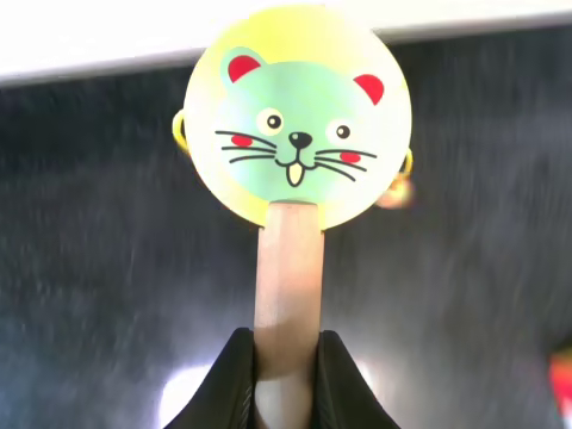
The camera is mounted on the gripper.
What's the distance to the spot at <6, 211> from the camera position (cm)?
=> 22.9 centimeters
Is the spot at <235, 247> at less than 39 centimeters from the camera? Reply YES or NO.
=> YES
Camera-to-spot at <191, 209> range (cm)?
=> 23.4 centimeters
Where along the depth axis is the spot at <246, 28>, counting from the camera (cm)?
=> 8.8 centimeters
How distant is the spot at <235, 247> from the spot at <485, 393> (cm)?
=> 17.3 centimeters
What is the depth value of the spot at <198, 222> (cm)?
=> 23.4 centimeters
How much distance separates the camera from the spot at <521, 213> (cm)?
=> 24.5 centimeters
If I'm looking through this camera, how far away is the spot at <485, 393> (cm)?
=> 23.0 centimeters
